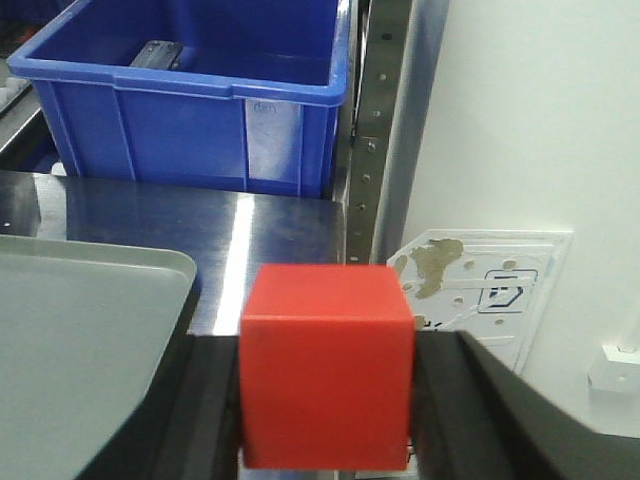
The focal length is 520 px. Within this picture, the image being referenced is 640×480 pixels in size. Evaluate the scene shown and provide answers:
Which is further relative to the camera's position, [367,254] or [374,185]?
[367,254]

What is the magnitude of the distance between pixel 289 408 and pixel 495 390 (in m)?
0.039

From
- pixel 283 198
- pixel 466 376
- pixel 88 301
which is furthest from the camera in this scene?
pixel 283 198

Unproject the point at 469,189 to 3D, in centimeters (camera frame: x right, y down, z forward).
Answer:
(24.1, -8.2, 83.7)

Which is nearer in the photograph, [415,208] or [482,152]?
[482,152]

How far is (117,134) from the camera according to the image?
580mm

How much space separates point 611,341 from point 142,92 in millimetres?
945

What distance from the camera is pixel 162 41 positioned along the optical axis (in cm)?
87.6

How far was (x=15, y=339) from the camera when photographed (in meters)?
0.399

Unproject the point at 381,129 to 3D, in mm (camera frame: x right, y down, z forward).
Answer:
(87, -158, 736)

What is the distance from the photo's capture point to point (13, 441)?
33.4 centimetres

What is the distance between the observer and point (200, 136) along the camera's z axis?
1.887 ft

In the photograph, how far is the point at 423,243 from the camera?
0.866 metres

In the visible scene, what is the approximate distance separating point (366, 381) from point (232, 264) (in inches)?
16.28

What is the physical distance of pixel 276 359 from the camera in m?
0.097

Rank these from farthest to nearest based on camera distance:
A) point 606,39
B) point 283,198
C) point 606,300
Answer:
point 606,300, point 606,39, point 283,198

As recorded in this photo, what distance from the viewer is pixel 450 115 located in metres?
0.771

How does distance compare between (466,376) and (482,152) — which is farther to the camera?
(482,152)

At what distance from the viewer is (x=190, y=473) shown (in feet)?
0.247

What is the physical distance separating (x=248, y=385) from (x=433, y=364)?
3.5cm

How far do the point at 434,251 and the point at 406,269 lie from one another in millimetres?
57

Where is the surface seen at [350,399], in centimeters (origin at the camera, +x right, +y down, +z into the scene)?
(0.6, 3.1, 10.1)

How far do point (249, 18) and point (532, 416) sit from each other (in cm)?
94.7
